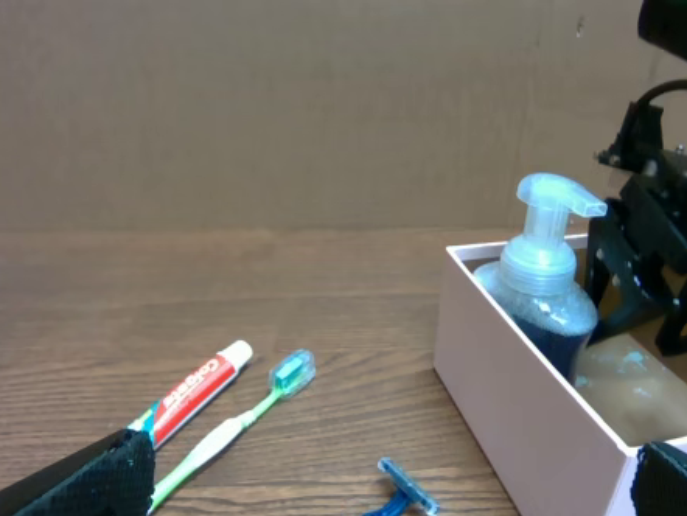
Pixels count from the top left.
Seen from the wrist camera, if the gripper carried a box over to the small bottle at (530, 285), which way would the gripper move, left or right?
Right.

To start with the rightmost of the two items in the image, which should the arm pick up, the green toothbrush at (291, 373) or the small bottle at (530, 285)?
The small bottle.

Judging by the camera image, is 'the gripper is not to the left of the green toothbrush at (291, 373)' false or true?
True.

